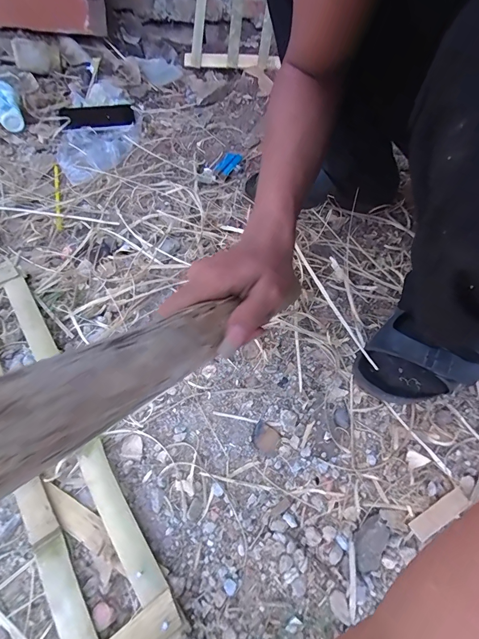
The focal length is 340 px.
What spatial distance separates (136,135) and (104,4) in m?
0.489

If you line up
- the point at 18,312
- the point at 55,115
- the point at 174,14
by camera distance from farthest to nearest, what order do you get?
the point at 174,14 > the point at 55,115 > the point at 18,312

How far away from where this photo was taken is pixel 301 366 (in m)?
0.438

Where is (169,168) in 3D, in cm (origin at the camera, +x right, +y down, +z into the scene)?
(-14.0, -30.3, 67.4)

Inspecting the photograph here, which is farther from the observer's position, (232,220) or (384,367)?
(232,220)

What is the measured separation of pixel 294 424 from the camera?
391mm

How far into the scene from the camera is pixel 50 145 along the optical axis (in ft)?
2.374

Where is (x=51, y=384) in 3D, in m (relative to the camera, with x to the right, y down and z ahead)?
(-0.072, 0.025, 0.128)

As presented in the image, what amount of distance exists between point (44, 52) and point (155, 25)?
423 millimetres

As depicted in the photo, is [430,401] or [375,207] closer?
[430,401]

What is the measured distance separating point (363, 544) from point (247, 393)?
0.627 feet

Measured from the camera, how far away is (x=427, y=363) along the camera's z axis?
395mm

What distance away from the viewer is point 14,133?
733 millimetres

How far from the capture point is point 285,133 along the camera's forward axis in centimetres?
34.0

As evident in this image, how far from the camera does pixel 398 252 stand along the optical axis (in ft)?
1.780

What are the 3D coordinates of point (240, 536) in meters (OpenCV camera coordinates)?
(0.001, 0.218, 0.337)

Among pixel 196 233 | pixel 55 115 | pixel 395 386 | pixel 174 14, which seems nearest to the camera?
pixel 395 386

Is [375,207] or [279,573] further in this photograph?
[375,207]

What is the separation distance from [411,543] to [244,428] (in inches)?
7.90

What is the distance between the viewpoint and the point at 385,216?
593mm

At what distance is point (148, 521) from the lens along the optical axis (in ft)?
1.137

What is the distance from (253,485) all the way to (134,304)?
0.289m

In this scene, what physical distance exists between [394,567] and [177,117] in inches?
35.17
